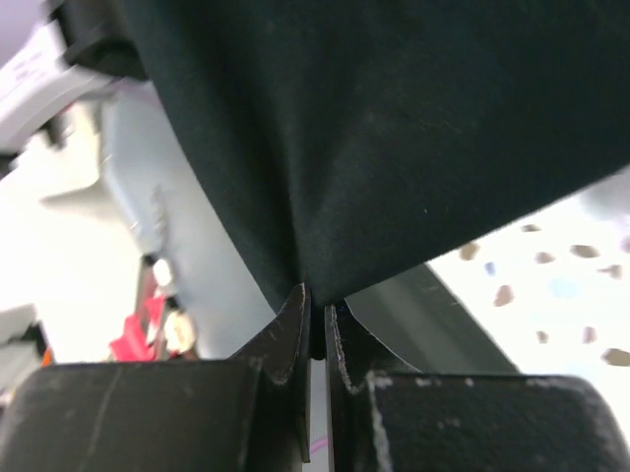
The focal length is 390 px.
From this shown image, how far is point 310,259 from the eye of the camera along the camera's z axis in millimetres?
145

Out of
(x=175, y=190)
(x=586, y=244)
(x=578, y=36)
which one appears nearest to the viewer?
(x=578, y=36)

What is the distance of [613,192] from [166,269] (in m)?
0.719

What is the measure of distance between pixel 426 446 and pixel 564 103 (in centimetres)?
21.7

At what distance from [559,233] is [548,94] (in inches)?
3.40

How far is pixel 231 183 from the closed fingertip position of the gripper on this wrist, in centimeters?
5.8

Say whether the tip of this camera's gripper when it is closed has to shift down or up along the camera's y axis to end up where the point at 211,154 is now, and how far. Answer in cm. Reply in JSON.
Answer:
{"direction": "up", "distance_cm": 5.6}

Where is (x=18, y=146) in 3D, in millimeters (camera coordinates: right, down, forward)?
(-394, -124, 494)

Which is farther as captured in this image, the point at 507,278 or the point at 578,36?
the point at 507,278

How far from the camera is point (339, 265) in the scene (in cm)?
14.2

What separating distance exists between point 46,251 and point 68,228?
24.7 cm

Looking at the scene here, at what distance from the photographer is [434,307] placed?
1.038 feet

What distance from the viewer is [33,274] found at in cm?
218.8

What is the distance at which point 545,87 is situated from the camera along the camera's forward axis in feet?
0.639

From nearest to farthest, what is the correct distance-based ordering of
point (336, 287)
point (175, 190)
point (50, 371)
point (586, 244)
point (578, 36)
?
point (50, 371)
point (336, 287)
point (578, 36)
point (586, 244)
point (175, 190)

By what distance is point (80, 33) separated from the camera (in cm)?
36.3

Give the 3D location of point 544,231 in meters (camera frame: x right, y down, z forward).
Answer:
(0.140, -0.007, 0.242)

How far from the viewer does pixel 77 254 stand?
2.402m

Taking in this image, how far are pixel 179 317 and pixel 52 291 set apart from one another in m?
1.869

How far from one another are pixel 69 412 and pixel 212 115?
159mm

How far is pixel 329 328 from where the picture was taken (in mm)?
94

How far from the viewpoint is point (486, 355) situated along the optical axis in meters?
0.292

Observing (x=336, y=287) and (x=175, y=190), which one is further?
(x=175, y=190)

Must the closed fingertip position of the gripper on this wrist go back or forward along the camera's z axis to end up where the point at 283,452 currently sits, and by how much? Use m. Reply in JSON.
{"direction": "back", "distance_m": 0.088}

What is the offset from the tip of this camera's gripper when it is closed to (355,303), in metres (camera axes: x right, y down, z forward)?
(0.034, 0.042, 0.230)

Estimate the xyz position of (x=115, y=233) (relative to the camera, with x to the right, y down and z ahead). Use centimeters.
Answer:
(-140.8, -5.9, 261.2)

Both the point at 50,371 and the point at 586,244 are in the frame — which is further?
the point at 586,244
